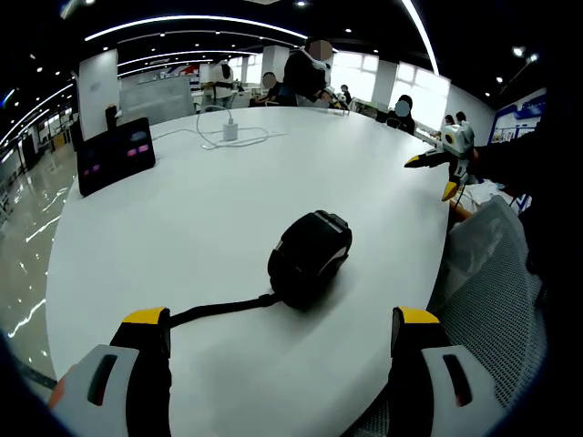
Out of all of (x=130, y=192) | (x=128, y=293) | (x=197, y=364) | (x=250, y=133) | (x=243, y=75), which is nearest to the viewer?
(x=197, y=364)

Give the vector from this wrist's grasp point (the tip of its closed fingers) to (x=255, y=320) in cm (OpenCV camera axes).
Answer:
(-3.6, 4.1, 5.9)

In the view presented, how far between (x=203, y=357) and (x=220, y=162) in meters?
0.403

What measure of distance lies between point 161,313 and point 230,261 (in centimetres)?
14.8

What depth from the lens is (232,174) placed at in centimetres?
38.7

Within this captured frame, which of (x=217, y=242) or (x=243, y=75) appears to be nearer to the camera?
(x=217, y=242)

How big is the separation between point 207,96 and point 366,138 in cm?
253.9

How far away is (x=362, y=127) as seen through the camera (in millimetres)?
1051

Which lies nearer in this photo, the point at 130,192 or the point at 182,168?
the point at 130,192

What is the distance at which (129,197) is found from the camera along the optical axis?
0.293 metres

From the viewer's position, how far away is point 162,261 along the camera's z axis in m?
0.207

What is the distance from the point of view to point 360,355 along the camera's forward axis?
0.152 metres

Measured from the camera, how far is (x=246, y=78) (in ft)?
17.146

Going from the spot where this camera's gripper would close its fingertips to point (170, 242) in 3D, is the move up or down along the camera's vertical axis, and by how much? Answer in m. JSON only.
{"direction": "up", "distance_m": 0.029}

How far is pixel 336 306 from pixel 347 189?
26.6cm

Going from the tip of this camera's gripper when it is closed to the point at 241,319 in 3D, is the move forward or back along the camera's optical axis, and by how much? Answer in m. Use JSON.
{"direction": "forward", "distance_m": 0.058}

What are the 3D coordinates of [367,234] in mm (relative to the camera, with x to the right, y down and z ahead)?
(130, 21, 294)

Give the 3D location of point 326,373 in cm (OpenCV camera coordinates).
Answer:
(3.7, 14.4, 13.7)

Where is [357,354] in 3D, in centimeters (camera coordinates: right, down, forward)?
(7.2, 13.6, 15.3)

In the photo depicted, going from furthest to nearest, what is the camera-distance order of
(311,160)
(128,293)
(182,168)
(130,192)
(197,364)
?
(311,160)
(182,168)
(130,192)
(128,293)
(197,364)

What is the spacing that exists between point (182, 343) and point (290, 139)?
623 mm

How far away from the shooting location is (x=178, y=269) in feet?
0.671

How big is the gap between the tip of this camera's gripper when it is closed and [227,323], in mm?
92

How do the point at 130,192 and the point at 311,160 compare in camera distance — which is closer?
the point at 130,192

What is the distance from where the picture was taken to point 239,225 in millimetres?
276

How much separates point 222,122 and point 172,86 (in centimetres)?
52.5

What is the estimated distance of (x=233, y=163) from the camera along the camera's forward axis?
16.84 inches
